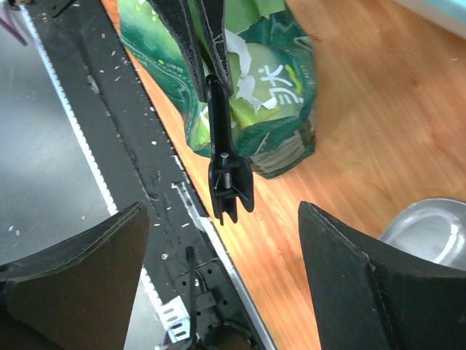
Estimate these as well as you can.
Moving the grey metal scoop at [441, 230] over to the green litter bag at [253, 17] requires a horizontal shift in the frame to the left.
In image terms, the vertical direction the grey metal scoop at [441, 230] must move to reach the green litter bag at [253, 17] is up.
